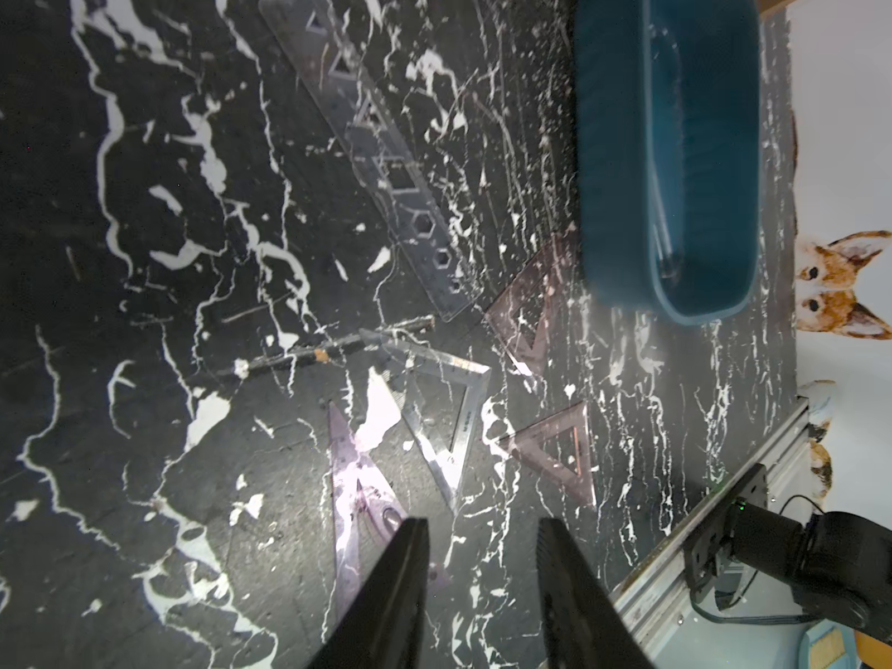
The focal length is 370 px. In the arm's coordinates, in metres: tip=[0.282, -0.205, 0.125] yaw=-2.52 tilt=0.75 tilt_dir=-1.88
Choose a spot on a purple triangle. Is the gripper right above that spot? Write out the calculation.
Purple triangle: at (357, 497)
Going straight down, the gripper lands at: (350, 425)
Gap right in the image ≈ 0.004 m
Gap up in the image ≈ -0.036 m
Image right, in the arm's axes = (cos(yaw), sin(yaw)) = (cos(-2.52), sin(-2.52)) = (-0.813, -0.582)
Image up, in the arm's axes = (-sin(yaw), cos(yaw)) = (0.582, -0.813)
Move = gap right · image right + gap up · image up = 0.004 · (-0.813, -0.582) + (-0.036) · (0.582, -0.813) = (-0.024, 0.027) m
New position = tip + move = (0.282, -0.205) + (-0.024, 0.027) = (0.258, -0.178) m
Length of the move = √((-0.024)² + 0.027²) = 0.036 m
Lined up (within 0.02 m)? 0.036 ≥ 0.02, so no
